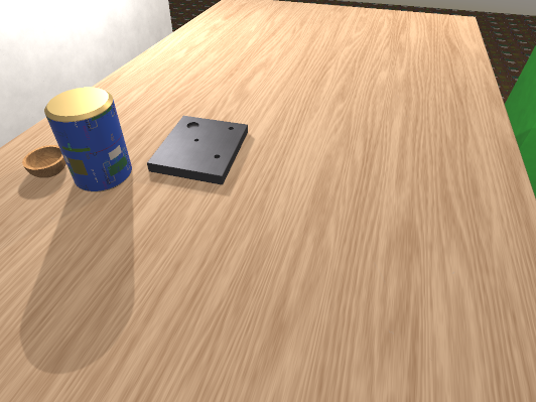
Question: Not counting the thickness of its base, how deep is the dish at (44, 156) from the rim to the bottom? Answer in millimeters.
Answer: 16

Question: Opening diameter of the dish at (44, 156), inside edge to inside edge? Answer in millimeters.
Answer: 45

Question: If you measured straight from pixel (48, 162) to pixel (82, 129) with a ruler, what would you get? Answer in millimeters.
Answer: 140

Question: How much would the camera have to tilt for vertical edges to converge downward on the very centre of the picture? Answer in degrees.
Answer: 45

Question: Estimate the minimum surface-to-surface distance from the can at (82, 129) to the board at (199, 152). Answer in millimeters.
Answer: 22

